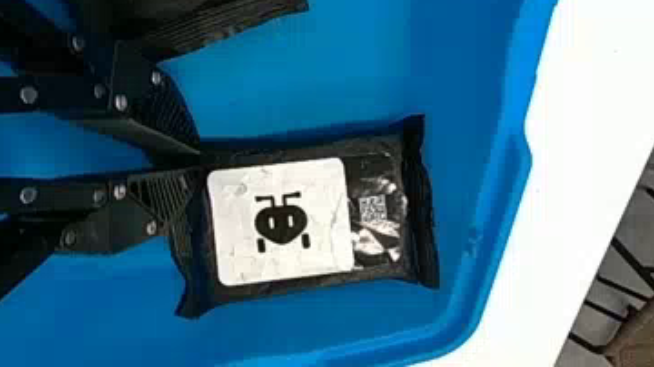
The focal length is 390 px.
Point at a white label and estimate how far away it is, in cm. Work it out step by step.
Pixel: (320, 222)
Edges: (213, 229), (347, 214)
Size in the image = sqrt((347 - 213)**2 + (229 - 214)**2) = 135 px
Actual size ~ 6.3 cm
Distance = focal length * actual size / size in the image = 390 * 6.3 / 135 = 18.2 cm
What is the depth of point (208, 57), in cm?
18.2
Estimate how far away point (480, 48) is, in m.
0.159
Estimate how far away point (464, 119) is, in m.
0.175
